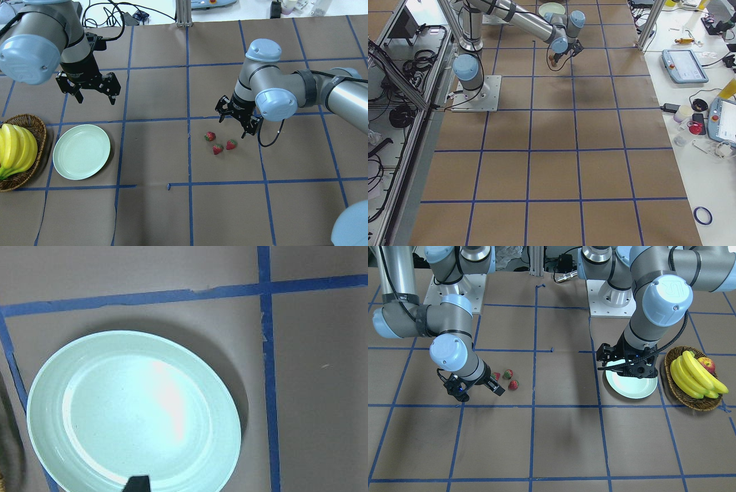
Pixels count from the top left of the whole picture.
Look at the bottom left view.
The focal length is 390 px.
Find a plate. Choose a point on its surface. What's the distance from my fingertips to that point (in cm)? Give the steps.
Where the fingertips would meet: at (267, 484), depth ~ 15.9 cm
Plate: at (133, 424), depth ~ 37.6 cm
Ahead = object depth - fingertip depth = 37.6 - 15.9 = 21.7 cm
Right of the fingertips ~ -11.3 cm
Down from the fingertips ~ -0.4 cm
Straight-line distance = sqrt(ahead**2 + right**2 + down**2) = sqrt(21.7**2 + (-11.3)**2 + (-0.4)**2) = 24.5 cm
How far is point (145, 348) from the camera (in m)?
0.337
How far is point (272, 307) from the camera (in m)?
0.332
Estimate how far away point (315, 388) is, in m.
0.360
